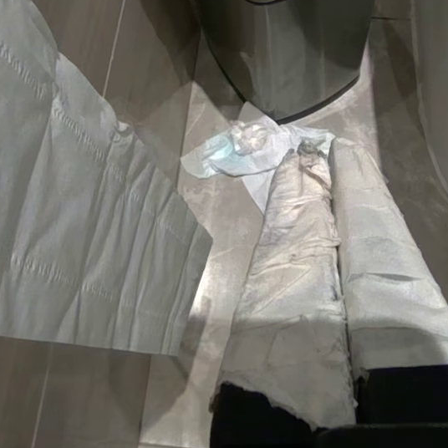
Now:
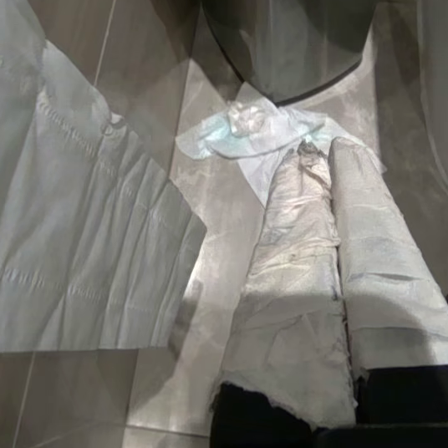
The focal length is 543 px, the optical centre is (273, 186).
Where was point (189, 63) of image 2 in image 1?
[192, 86]
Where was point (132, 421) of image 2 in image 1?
[145, 439]
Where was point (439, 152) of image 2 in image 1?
[438, 163]
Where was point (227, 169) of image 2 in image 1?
[232, 186]
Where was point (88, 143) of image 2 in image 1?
[97, 148]
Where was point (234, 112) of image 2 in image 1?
[237, 131]
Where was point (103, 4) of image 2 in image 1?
[108, 30]
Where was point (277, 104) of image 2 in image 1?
[279, 121]
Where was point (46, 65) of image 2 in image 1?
[59, 74]
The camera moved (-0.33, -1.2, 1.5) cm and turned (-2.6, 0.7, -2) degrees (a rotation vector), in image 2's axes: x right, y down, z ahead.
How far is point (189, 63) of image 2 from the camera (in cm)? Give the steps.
In image 1: (192, 86)
Lens distortion: small
Corrected for the turn = (192, 86) rotated by (2.6, -0.7, 2) degrees = (188, 57)
Disparity in y = 57 − 63 = -6 px, too small to triangulate
Estimated depth ≈ 78.6 cm
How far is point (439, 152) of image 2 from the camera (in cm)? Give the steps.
In image 1: (438, 163)
Lens distortion: small
Corrected for the turn = (438, 163) rotated by (2.6, -0.7, 2) degrees = (432, 144)
Disparity in y = 144 − 152 = -8 px, too small to triangulate
Estimated depth ≈ 72.2 cm
